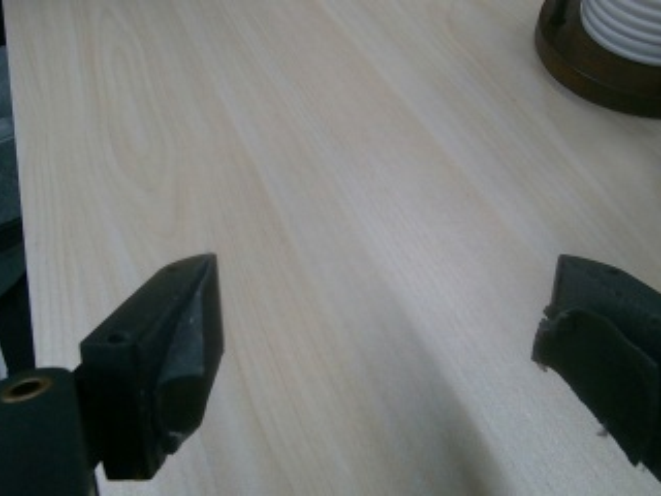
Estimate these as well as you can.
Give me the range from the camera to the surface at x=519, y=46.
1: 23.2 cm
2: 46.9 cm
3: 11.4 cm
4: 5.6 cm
1: 23.2 cm
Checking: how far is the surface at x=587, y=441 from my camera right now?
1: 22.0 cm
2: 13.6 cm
2: 13.6 cm
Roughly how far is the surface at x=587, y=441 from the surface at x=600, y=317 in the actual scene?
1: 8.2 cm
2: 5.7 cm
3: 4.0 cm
1: 8.2 cm
